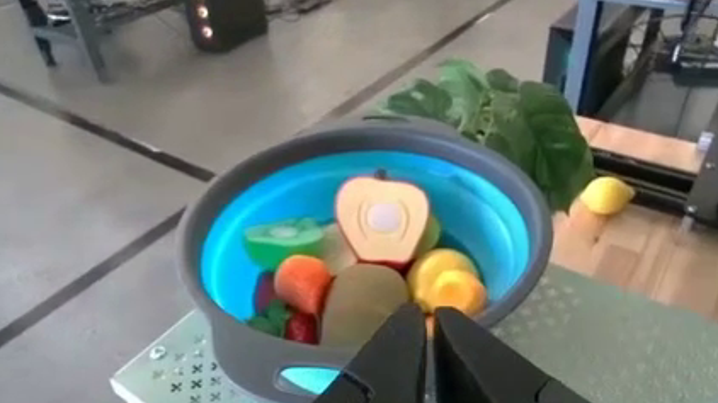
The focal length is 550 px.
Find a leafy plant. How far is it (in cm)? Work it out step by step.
Location: (509, 113)
Edges: (438, 82), (593, 171)
Size in the image = sqrt((593 - 438)^2 + (171 - 82)^2) = 179 px
Actual size ≈ 14.7 cm
Depth = focal length * actual size / size in the image = 550 * 14.7 / 179 = 45.2 cm
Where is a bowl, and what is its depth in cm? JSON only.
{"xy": [490, 206], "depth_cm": 33.8}
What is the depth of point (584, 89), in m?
1.758
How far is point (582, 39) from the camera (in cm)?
164.0
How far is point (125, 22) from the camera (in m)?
3.924
